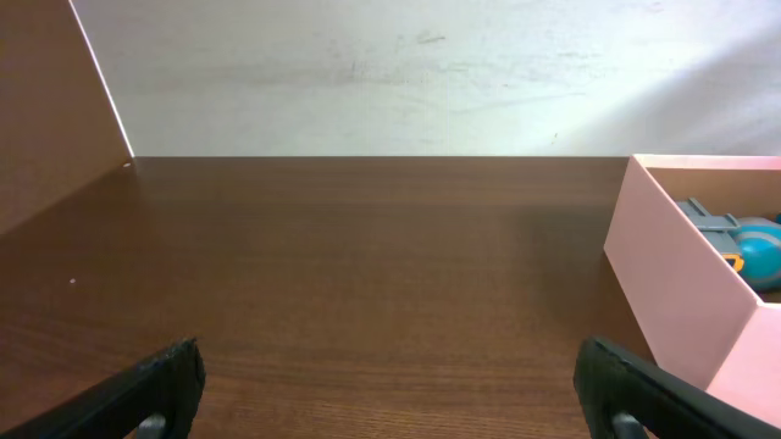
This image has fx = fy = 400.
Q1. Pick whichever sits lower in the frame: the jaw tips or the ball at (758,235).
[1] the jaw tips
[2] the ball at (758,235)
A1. [1]

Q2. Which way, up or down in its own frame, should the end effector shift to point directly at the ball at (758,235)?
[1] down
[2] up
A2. [1]

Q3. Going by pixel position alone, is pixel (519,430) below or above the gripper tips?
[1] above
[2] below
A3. [2]

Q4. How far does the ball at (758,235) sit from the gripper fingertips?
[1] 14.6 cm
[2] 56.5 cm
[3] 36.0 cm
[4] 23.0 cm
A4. [3]

